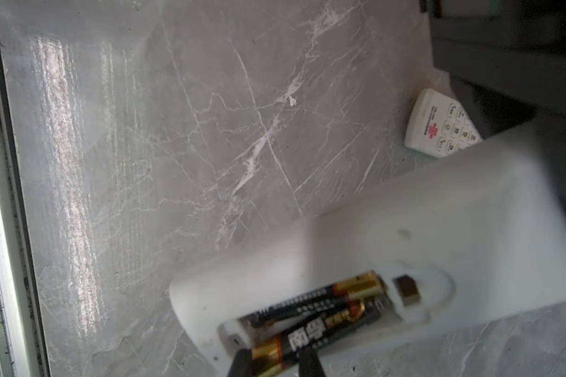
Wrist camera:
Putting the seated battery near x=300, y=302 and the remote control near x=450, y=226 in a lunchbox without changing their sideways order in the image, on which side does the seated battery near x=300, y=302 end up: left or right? left
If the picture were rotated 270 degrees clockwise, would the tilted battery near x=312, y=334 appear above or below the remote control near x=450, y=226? below
